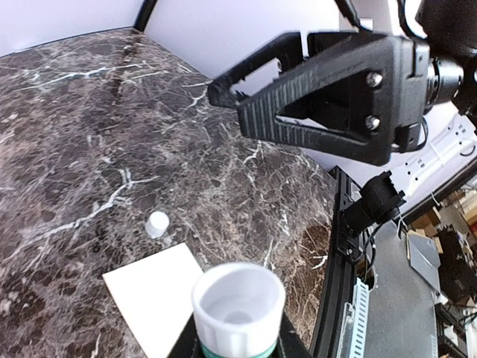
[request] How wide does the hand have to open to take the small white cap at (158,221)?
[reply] 2.3cm
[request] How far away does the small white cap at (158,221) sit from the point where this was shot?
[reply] 28.0cm
